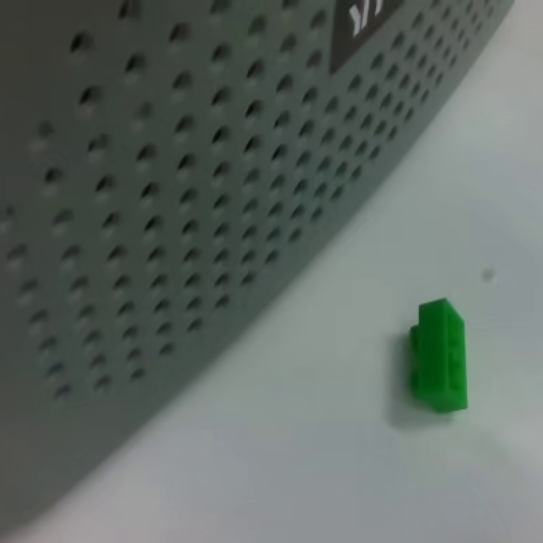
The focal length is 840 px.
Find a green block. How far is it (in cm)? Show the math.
Pixel: (437, 336)
Edge pixels: (438, 301), (438, 411)
Size in the image = 411 - 301 = 110 px
Actual size: about 3.4 cm
Distance = focal length * actual size / size in the image = 840 * 3.4 / 110 = 26.0 cm
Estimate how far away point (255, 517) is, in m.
0.236
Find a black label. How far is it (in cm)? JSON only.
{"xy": [357, 19], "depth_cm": 19.3}
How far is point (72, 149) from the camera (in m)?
0.137
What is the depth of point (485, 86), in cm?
33.4
